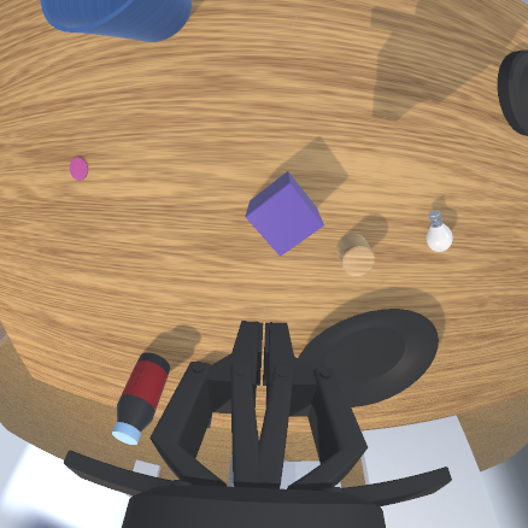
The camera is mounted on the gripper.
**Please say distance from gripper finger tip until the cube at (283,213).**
103 mm.

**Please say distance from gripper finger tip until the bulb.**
193 mm.

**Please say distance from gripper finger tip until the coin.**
237 mm.

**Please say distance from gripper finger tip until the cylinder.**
133 mm.

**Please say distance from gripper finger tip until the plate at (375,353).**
248 mm.

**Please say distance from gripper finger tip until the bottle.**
239 mm.

